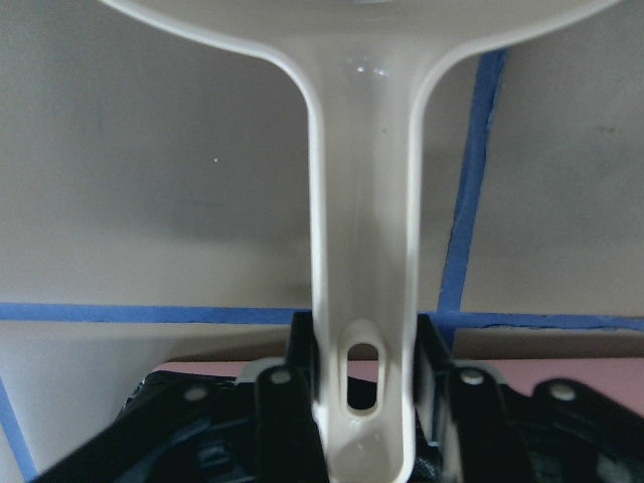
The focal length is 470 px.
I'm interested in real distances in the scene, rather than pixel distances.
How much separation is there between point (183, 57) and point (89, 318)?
12.9cm

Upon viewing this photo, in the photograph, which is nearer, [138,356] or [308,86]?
[308,86]

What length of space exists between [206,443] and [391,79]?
0.363ft

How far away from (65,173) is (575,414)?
19.7 cm

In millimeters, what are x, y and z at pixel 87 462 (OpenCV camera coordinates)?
(-43, 40, 83)

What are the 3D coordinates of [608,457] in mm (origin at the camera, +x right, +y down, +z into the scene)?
(56, 43, 92)

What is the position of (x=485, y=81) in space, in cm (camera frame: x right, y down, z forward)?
(6.3, -6.4, 18.6)

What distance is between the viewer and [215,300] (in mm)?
219

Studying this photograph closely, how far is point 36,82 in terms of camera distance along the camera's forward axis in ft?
0.589

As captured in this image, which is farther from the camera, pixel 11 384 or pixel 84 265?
pixel 11 384

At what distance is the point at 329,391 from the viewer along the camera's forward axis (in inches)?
5.95

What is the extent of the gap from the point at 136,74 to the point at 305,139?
70 mm

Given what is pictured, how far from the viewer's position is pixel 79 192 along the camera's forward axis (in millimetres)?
196

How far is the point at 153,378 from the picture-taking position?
0.725ft

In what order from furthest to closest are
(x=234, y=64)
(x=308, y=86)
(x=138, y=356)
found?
1. (x=138, y=356)
2. (x=234, y=64)
3. (x=308, y=86)

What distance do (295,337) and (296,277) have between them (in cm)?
7.9

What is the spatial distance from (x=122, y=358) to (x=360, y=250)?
14.9cm

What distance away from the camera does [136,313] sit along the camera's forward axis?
0.222 m

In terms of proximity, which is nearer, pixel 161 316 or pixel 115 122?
pixel 115 122

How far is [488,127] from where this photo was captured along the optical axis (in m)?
0.192

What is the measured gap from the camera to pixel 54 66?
178 millimetres

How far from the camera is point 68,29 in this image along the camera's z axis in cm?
17.3

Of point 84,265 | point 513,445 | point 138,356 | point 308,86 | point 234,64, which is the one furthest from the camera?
point 138,356
